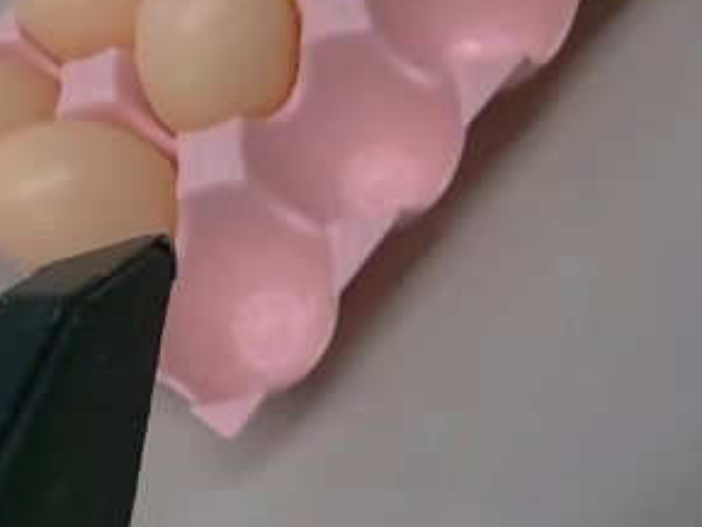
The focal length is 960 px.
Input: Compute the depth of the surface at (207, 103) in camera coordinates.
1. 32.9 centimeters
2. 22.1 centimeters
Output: 2
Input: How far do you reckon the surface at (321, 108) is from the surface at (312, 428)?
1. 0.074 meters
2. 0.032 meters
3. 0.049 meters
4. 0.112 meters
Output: 1
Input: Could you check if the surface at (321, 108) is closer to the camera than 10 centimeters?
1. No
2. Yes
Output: 1
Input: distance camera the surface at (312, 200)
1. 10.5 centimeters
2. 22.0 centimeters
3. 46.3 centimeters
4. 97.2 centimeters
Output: 2
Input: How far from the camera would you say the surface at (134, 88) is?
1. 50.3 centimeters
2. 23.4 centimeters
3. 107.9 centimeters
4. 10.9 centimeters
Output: 2
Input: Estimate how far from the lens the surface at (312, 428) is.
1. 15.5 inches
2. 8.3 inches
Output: 2
